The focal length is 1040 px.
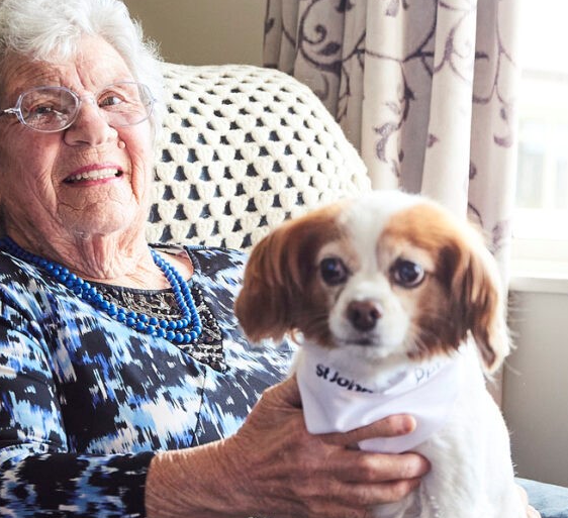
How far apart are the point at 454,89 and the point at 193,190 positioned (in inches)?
20.1

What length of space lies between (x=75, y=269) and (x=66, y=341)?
168 mm

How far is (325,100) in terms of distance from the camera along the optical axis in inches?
79.4

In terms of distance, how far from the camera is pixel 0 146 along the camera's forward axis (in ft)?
4.55

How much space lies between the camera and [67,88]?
54.0 inches

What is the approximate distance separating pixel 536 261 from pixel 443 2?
0.65 m

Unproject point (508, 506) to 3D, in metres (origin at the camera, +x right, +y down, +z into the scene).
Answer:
(0.23, 0.26, 1.07)

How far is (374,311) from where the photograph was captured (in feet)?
2.72

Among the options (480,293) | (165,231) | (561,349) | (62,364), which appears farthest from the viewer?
(561,349)

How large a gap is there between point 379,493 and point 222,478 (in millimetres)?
153

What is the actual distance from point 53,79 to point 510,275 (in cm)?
99

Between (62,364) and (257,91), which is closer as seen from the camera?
(62,364)

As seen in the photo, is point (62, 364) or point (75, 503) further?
point (62, 364)

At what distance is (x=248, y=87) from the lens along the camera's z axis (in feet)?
5.97

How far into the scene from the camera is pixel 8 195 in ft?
4.57

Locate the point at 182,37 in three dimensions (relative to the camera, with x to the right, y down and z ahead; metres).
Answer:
(-0.24, -0.52, 2.47)

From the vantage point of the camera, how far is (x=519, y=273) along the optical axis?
6.64 feet

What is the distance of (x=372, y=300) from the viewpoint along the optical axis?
0.83m

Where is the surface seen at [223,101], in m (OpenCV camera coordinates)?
(-0.10, -0.26, 1.77)

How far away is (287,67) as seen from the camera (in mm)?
2085

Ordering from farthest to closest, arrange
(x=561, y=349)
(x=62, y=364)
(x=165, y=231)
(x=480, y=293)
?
(x=561, y=349), (x=165, y=231), (x=62, y=364), (x=480, y=293)

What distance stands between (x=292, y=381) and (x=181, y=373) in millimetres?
285
